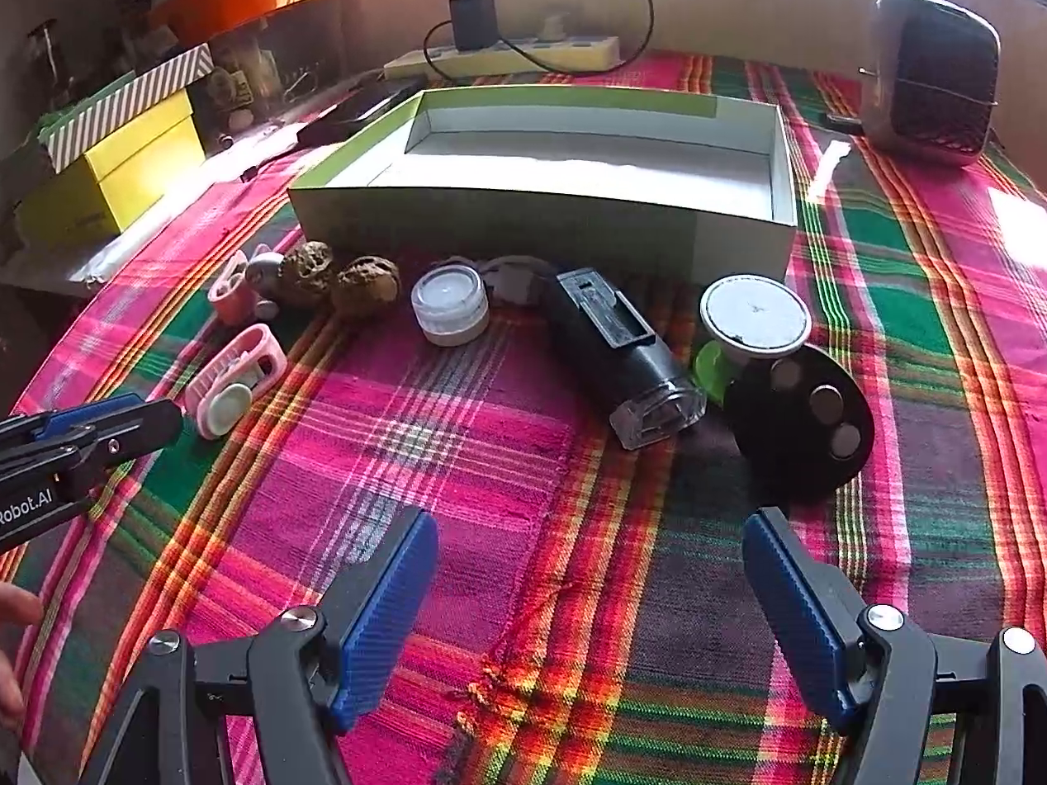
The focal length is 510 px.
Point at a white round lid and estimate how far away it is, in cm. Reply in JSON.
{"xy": [755, 317], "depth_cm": 14.2}
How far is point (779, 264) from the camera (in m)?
0.180
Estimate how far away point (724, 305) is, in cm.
14.5
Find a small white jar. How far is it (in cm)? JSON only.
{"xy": [452, 302], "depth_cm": 17.4}
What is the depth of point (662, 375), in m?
0.143
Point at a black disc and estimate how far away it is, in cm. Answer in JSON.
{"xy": [809, 420], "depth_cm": 13.3}
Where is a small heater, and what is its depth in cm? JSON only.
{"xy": [933, 73], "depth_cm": 24.4}
